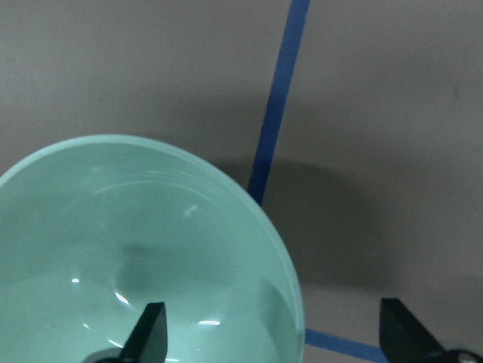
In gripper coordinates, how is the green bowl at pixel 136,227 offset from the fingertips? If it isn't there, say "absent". left by 7.2 centimetres, up by 2.8 centimetres and forward by 3.9 centimetres
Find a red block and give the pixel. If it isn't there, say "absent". absent
